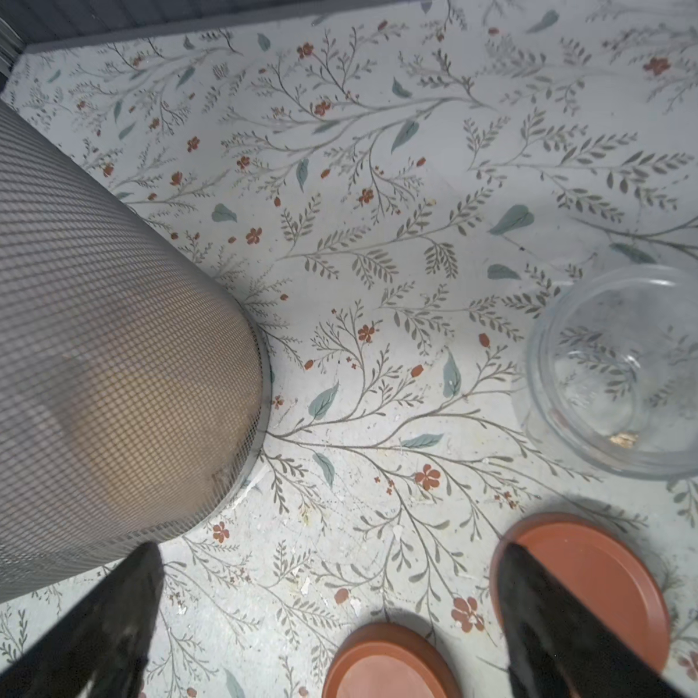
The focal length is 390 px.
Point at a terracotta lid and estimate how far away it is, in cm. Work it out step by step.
Location: (387, 662)
Edges: (333, 660), (444, 660)
Span in pixels = 444 - 333 = 111 px
True span ~ 6.6 cm
Distance from the camera = focal length * true span / span in pixels = 390 * 6.6 / 111 = 23.2 cm
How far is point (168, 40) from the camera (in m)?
0.480
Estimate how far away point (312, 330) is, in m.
0.320
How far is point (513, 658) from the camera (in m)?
0.086
